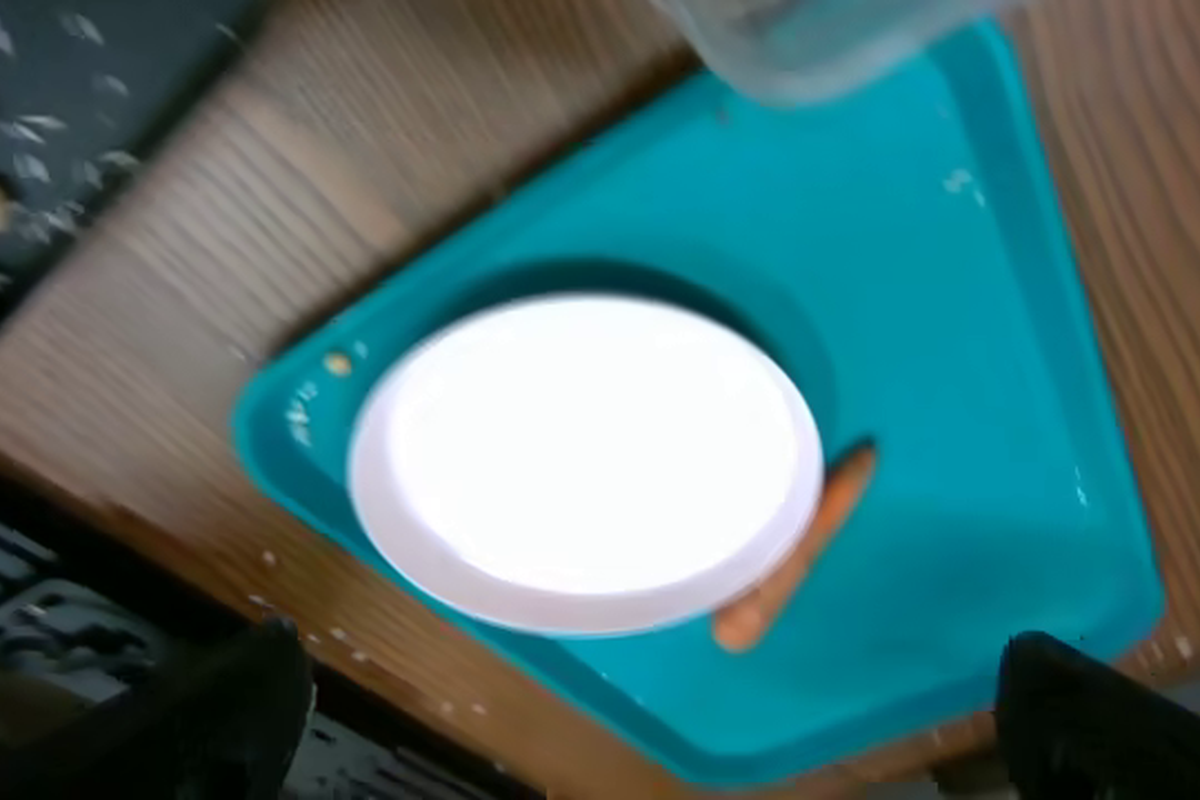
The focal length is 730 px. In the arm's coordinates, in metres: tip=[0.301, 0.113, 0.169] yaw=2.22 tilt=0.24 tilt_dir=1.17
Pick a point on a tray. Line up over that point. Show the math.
Tray: at (843, 223)
Spot straight below the gripper: (589, 178)
Error right in the picture ≈ 0.086 m
Error up in the picture ≈ -0.020 m
Picture right, in the arm's axes = (cos(yaw), sin(yaw)) = (cos(2.22), sin(2.22)) = (-0.605, 0.797)
Picture up, in the arm's axes = (-sin(yaw), cos(yaw)) = (-0.797, -0.605)
Move = error right × picture right + error up × picture up = 0.086 × (-0.605, 0.797) + (-0.020) × (-0.797, -0.605) = (-0.036, 0.081) m
New position = tip + move = (0.301, 0.113) + (-0.036, 0.081) = (0.265, 0.194) m
Length of the move = √((-0.036)² + 0.081²) = 0.089 m
Lined up to begin with (within 0.02 m)? 0.089 ≥ 0.02, so no
